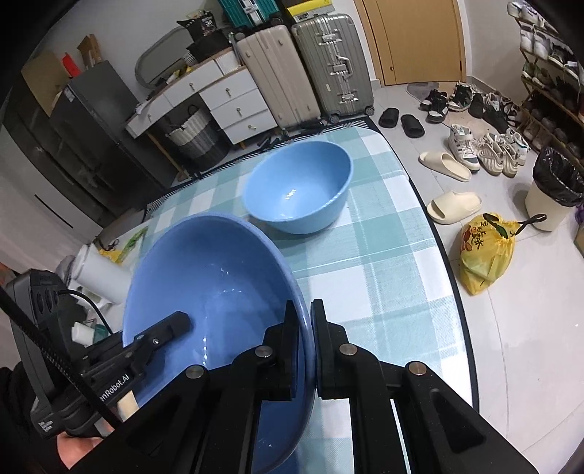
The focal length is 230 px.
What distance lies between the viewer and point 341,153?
0.31 m

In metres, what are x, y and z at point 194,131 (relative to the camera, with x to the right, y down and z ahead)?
(-0.747, -0.845, 1.260)

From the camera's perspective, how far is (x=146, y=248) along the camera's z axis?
0.53m

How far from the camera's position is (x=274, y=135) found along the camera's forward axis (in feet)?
4.59

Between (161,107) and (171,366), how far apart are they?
158.2 centimetres

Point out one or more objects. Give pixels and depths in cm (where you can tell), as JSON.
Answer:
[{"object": "lighter blue bowl", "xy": [296, 190], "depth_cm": 38.6}, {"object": "white cylinder", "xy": [99, 277]}, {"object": "yellow bag", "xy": [485, 252], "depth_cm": 49.9}, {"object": "bin", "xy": [551, 197]}]

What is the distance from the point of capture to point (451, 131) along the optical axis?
0.83 metres

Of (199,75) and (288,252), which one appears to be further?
(199,75)

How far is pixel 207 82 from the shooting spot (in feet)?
3.16

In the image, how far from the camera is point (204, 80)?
37.24 inches

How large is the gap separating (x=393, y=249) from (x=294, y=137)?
1.31m

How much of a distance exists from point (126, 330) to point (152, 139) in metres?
1.76

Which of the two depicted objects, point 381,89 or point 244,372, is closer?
point 244,372

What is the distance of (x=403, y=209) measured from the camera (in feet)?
1.05

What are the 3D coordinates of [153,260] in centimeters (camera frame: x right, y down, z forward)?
(-12.2, 0.6, 15.5)

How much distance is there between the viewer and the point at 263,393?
0.215 ft

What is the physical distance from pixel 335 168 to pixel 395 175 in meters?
0.12

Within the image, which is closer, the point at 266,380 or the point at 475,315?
the point at 266,380
